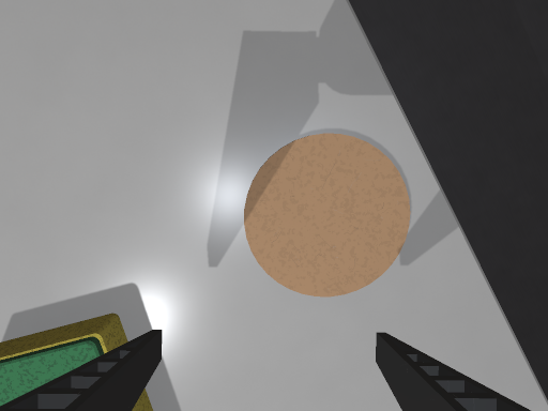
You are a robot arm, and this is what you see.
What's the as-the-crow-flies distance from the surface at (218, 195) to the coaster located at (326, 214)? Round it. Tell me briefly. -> ~6 cm
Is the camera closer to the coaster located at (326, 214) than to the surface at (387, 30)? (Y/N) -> Y
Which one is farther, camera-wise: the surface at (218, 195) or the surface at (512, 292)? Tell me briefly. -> I'd go with the surface at (512, 292).
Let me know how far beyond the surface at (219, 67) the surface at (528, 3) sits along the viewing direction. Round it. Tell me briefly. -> 83 cm farther.
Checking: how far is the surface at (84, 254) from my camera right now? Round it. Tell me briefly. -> Maybe 20 cm.
